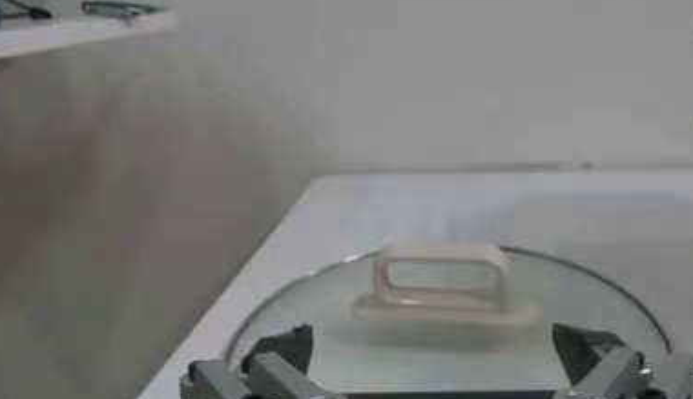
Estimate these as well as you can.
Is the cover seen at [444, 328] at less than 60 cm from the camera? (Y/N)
Y
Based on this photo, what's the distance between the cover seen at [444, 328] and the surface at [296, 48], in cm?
42.5
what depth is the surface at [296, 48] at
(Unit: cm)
71.2
